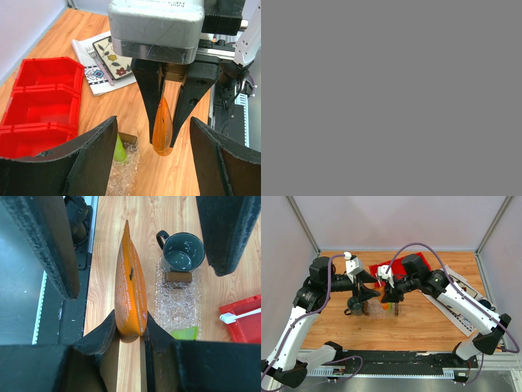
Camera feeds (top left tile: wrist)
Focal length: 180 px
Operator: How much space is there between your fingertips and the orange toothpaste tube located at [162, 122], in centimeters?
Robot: 0.9 centimetres.
